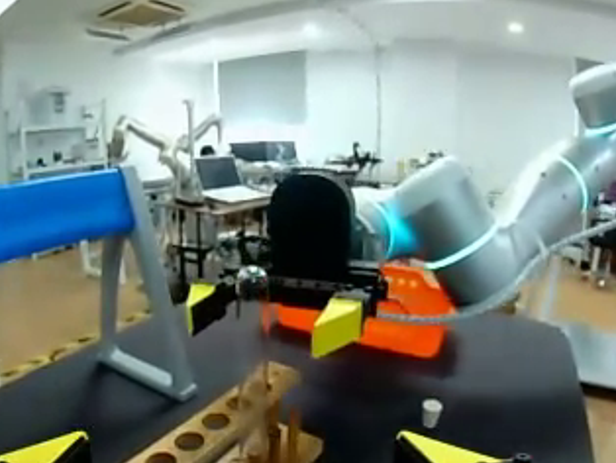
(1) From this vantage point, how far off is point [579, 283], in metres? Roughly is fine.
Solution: The camera is 3.5 meters from point [579, 283].
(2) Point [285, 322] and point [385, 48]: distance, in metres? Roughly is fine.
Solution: My estimate is 5.2 meters.
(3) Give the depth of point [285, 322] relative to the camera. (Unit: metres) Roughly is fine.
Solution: Roughly 0.7 meters.
